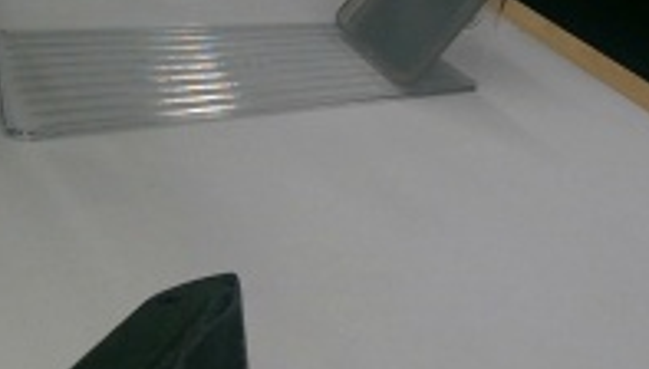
From the lens, the tray at (202, 54) is about 36 centimetres away.
From where the picture was taken, the spot at (37, 222) is about 27 centimetres away.
The camera sees the spot at (281, 258) at a depth of 27 centimetres.
By my estimate, the spot at (136, 192) is 29 centimetres from the camera.
The estimated depth of the spot at (24, 87) from the camera is 31 centimetres.
The Euclidean distance from the spot at (298, 44) to the spot at (24, 87) measures 13 centimetres.
The spot at (387, 278) appears at a camera distance of 27 centimetres.
